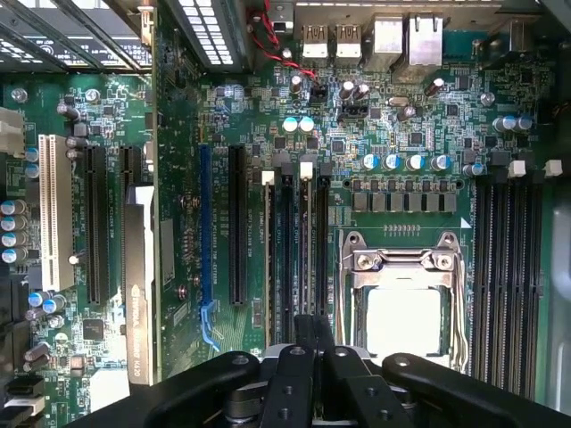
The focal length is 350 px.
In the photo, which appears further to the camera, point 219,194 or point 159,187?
point 219,194

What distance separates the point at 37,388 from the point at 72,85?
0.586 feet

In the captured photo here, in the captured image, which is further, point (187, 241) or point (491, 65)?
point (491, 65)

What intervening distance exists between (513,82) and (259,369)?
0.701 feet

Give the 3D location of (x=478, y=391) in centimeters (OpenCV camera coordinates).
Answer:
(4.7, 4.2, 8.5)

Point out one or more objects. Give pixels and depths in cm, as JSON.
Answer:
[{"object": "CPU socket", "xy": [402, 299], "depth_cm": 20.1}, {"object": "motherboard", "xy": [419, 134], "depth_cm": 20.3}]

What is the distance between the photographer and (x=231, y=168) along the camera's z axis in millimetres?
200

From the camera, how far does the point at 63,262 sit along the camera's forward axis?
19.3cm

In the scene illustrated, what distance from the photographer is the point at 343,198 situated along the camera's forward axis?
204 millimetres

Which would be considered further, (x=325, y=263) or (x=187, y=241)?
(x=325, y=263)

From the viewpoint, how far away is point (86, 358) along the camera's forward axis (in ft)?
0.68

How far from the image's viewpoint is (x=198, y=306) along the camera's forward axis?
19.0 centimetres

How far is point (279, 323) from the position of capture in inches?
8.04

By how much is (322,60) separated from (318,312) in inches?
5.58

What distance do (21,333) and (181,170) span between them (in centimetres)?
14.1

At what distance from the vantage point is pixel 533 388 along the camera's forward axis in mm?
209

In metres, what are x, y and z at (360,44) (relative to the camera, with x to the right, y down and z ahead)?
(0.041, -0.095, 0.190)

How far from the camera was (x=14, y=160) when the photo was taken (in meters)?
0.20
